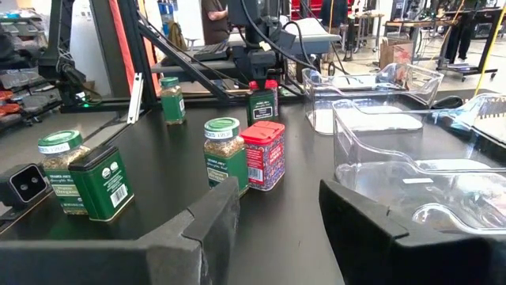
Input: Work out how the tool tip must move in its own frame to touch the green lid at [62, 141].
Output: Using the gripper's own axes, the move from the fingertips to the green lid at [62, 141] is 25.0 cm to the left, 4.9 cm down and 19.7 cm forward.
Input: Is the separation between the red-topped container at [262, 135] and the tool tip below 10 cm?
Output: No.
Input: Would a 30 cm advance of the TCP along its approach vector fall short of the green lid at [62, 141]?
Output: No.
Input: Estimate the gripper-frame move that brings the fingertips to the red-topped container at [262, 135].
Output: Move 0.1 cm to the left, 5.6 cm down and 24.0 cm forward.
